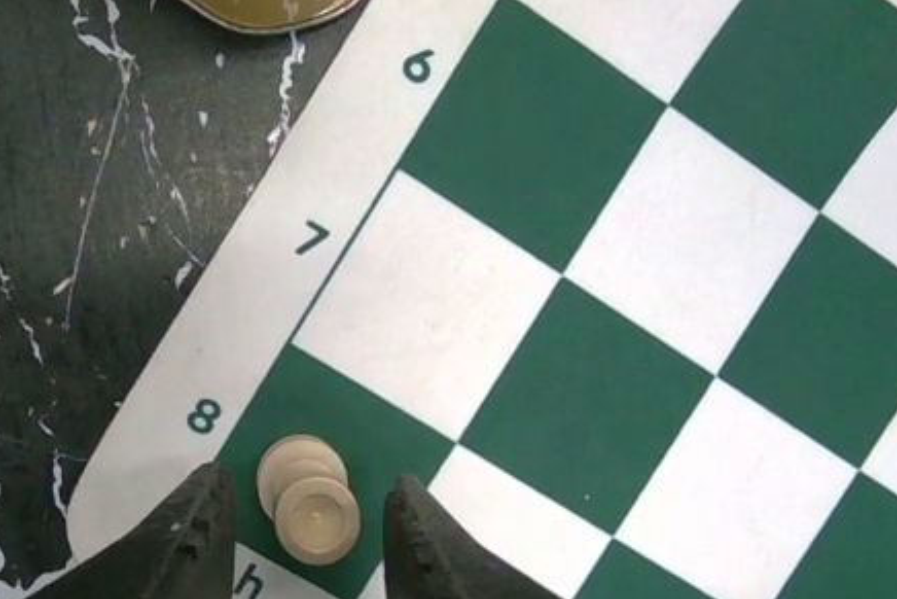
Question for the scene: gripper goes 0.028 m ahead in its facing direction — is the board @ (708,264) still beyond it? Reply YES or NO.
YES
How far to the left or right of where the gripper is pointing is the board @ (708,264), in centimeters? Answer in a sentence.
Seen from the wrist camera, the board @ (708,264) is offset from the fingertips by 7.6 cm to the right.
